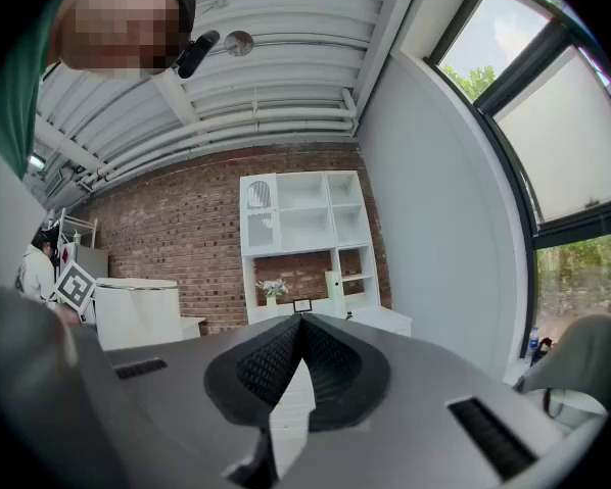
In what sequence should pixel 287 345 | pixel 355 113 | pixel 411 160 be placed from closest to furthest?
1. pixel 287 345
2. pixel 411 160
3. pixel 355 113

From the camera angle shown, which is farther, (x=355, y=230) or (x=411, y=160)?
(x=355, y=230)

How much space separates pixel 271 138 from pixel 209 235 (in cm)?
123.8

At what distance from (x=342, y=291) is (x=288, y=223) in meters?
0.761

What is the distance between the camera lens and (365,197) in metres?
1.589

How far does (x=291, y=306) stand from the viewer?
129.7 cm

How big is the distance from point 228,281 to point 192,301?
18.41 inches

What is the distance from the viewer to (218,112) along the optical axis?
131.3 centimetres

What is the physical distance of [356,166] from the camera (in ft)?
5.397

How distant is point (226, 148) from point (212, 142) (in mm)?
197

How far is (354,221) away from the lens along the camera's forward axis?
142.2cm

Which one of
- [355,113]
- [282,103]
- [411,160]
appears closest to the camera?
[411,160]

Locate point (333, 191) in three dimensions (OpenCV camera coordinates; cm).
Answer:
(28.4, -53.5, 148.9)

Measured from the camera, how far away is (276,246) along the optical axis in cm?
111.0

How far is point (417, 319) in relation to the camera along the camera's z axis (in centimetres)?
109.8

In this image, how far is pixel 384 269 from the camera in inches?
58.48

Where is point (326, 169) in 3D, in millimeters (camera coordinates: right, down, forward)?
(235, -832, 1607)

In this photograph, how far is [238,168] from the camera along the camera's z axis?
5.067 ft

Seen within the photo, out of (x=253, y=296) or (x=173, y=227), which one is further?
(x=173, y=227)

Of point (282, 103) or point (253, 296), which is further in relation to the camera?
point (282, 103)

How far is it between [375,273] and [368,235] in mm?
306

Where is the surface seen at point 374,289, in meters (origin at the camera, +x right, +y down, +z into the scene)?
(0.547, 0.359, 1.145)

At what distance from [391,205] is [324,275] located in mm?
928
